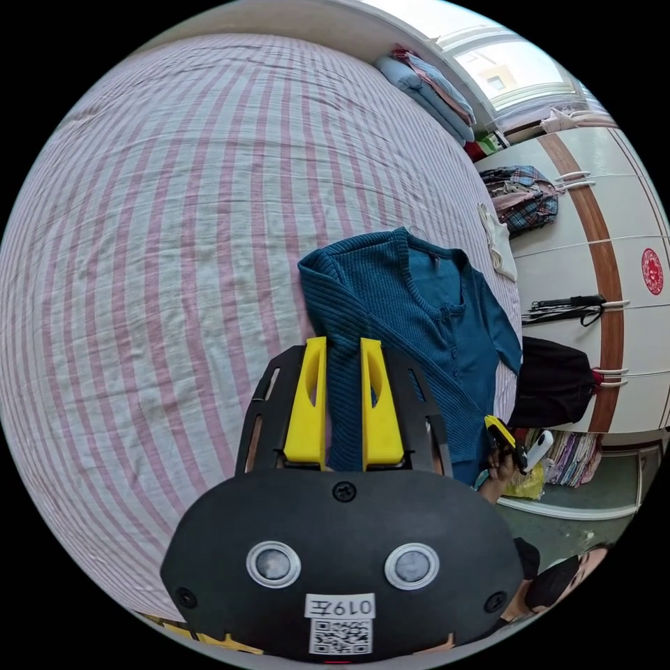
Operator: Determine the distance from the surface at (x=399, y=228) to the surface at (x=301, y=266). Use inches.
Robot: Approx. 8.1 inches.
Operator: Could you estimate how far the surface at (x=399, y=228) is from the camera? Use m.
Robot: Approx. 0.315 metres.
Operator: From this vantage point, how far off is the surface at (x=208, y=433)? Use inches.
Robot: Approx. 7.3 inches.
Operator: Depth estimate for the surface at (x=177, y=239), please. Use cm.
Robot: Approx. 16.8 centimetres.
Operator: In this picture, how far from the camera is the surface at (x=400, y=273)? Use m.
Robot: Approx. 0.329 metres.
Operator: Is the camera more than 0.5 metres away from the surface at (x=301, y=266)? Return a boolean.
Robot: False
